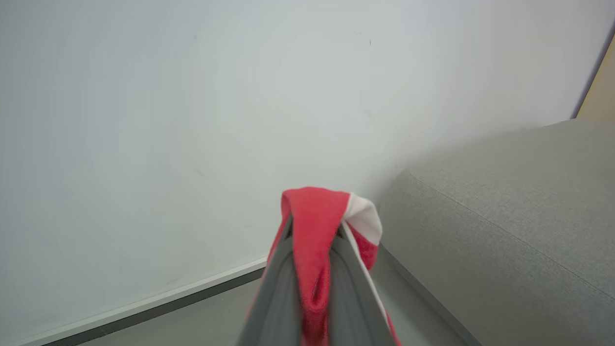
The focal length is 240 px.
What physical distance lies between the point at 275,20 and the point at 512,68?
852mm

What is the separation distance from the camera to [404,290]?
2.162 ft

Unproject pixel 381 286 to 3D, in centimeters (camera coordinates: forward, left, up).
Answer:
(67.4, -21.6, -32.9)

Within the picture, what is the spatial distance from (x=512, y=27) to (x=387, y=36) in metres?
0.495

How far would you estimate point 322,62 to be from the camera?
525mm

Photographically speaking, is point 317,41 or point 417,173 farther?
point 417,173

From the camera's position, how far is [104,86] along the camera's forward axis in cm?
38.3

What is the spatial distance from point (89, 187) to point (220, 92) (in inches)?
11.88

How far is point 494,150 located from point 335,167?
1.340ft

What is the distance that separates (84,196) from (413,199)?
2.215 feet

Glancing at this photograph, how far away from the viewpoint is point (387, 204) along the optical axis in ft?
2.071

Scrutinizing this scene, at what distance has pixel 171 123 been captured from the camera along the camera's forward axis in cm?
44.7

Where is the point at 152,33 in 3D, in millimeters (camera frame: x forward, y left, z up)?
(383, 249, 226)

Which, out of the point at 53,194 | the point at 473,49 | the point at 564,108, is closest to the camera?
the point at 53,194

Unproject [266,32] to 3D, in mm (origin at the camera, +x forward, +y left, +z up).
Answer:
(454, 76, 265)

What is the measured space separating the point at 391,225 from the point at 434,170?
17.7cm

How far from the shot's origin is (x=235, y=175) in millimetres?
546

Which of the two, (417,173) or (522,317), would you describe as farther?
(417,173)

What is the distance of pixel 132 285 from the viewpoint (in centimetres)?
54.5

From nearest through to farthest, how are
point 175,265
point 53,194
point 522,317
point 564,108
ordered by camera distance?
point 522,317, point 53,194, point 175,265, point 564,108

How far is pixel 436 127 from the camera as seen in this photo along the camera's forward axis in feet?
2.539

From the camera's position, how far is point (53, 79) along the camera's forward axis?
13.75 inches

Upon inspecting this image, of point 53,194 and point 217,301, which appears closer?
point 53,194
